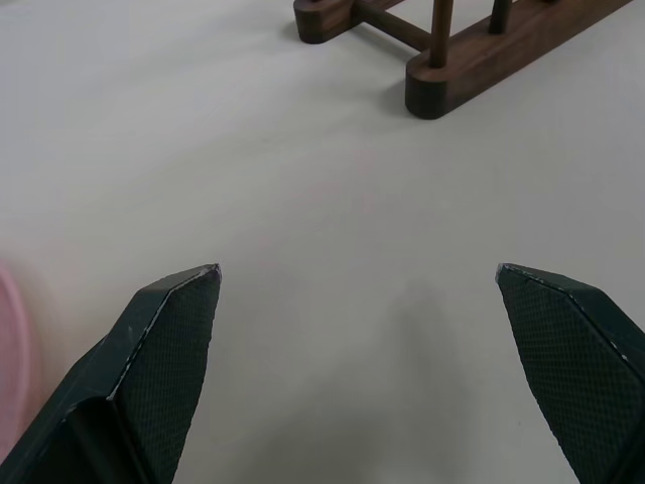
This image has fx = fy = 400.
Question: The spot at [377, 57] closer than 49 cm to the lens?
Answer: Yes

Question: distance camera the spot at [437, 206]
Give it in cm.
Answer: Approximately 15.4 cm

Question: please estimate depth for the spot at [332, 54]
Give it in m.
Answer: Approximately 0.227 m

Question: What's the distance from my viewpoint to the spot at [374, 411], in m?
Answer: Approximately 0.110 m

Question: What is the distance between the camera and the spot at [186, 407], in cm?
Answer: Approximately 7.7 cm

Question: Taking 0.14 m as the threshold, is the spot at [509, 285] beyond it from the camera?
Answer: No

